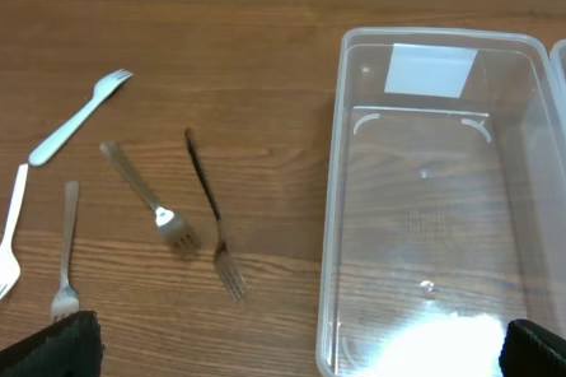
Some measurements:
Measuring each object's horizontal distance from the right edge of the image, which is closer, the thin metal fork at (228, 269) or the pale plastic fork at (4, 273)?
the thin metal fork
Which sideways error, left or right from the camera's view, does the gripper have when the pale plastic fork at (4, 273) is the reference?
right
